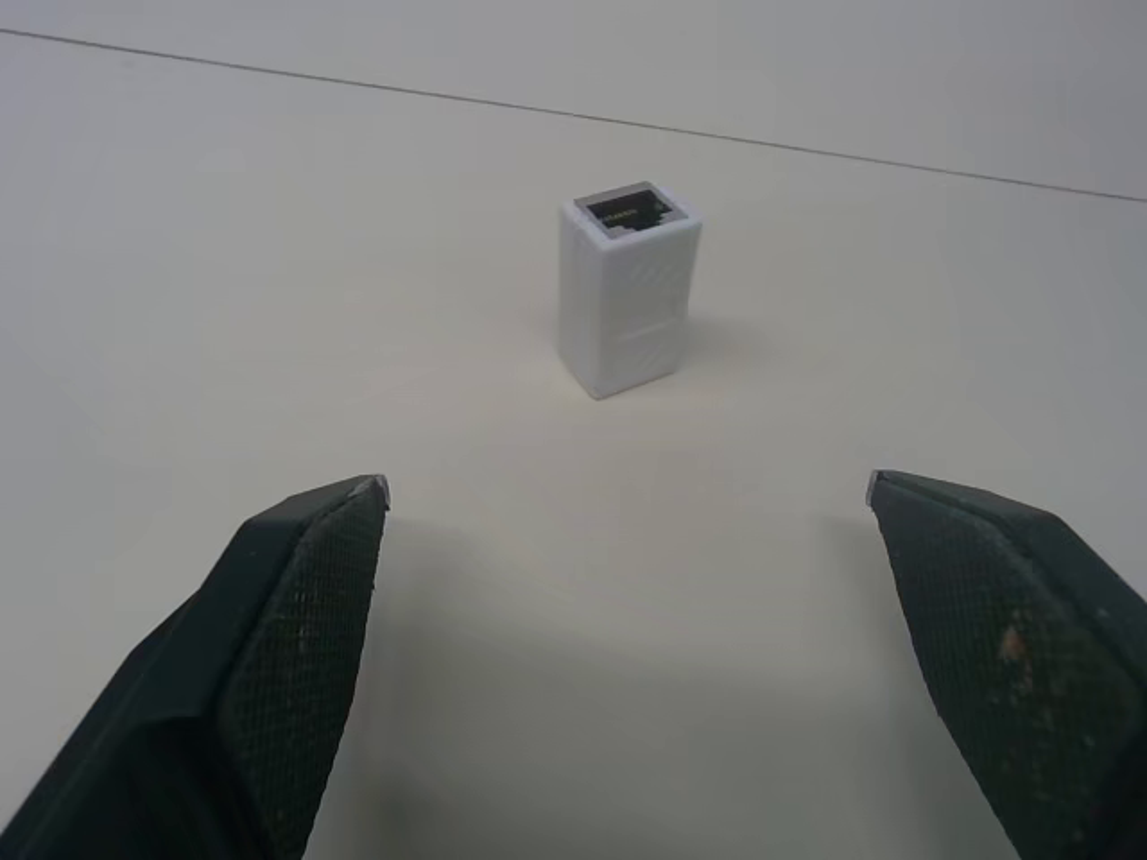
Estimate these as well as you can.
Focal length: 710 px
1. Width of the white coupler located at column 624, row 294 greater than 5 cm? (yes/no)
no
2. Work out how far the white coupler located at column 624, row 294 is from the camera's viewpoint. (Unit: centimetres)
~11.7 cm
